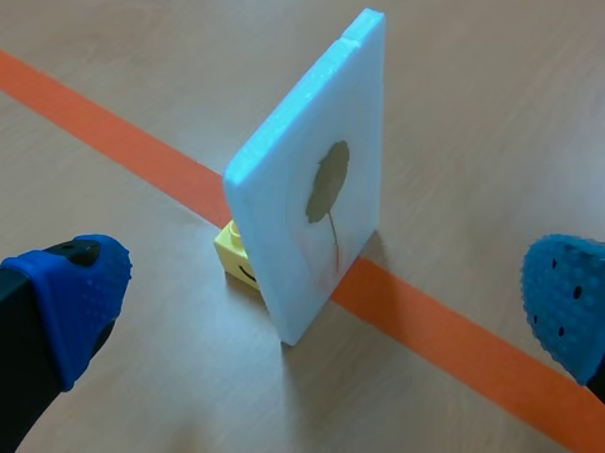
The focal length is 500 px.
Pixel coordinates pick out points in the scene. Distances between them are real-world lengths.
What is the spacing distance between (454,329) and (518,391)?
2.5 centimetres

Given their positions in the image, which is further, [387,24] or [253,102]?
[387,24]

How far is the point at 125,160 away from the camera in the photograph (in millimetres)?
210

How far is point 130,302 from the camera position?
0.561 feet

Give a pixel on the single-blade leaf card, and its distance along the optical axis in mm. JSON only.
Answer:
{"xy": [313, 193], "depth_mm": 121}

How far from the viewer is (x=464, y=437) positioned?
141 millimetres

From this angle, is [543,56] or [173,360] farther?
[543,56]

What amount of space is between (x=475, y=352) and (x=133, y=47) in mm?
219

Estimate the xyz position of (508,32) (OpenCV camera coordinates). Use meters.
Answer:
(0.101, -0.096, 0.247)

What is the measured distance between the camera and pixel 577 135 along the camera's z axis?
0.206 m

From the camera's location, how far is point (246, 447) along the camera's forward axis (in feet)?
0.466

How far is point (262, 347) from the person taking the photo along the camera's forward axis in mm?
159

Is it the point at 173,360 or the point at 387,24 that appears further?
the point at 387,24

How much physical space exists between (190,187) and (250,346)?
0.073m

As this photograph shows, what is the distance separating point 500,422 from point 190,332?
99 mm

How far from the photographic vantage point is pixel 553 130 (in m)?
0.208

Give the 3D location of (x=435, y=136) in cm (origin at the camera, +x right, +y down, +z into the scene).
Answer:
(5.5, -3.7, 20.9)

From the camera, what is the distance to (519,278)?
17.0 cm
